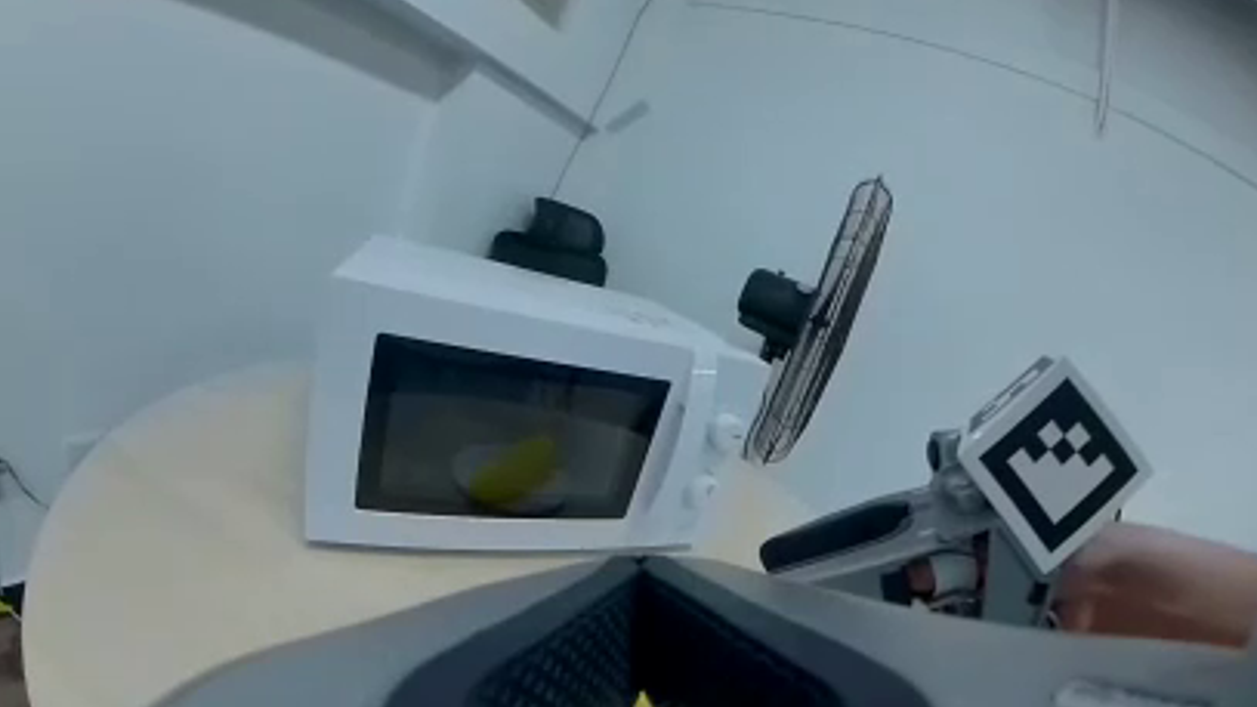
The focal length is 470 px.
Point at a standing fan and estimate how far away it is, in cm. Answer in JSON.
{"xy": [819, 325], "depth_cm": 115.4}
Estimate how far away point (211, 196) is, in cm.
79.0
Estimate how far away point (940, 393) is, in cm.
142.6
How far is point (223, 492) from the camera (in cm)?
36.9
